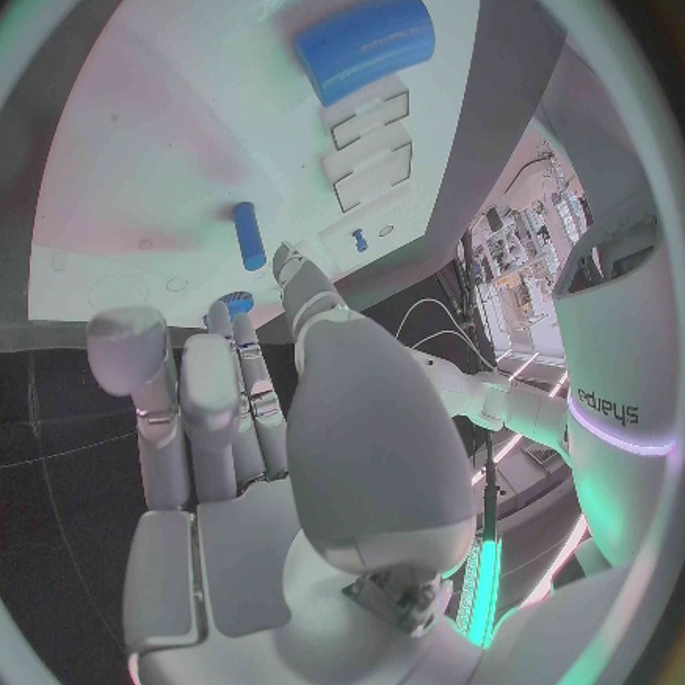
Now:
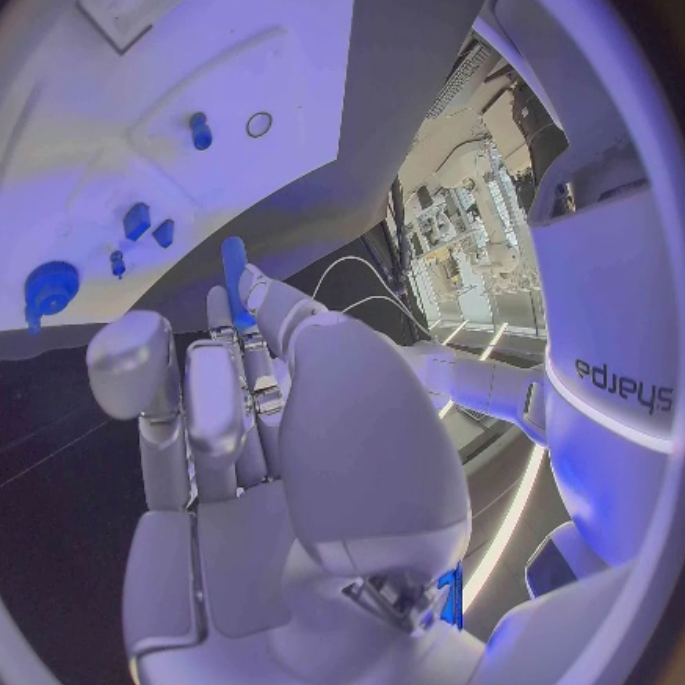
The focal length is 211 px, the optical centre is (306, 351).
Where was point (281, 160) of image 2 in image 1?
[390, 240]
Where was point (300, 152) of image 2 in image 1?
[401, 234]
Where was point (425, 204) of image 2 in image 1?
[495, 227]
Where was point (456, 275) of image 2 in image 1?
[527, 302]
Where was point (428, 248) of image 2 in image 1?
[499, 273]
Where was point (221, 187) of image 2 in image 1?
[352, 256]
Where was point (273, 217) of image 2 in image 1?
[375, 268]
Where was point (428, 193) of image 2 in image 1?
[497, 215]
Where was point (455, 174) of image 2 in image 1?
[523, 196]
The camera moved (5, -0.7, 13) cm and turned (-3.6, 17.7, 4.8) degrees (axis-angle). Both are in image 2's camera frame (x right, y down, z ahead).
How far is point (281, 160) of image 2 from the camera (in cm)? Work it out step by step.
In image 1: (390, 240)
Lens distortion: too large to triangulate
Estimated depth ≈ 18.8 cm
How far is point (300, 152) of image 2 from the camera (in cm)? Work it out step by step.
In image 1: (401, 234)
Lens distortion: too large to triangulate
Estimated depth ≈ 19.0 cm
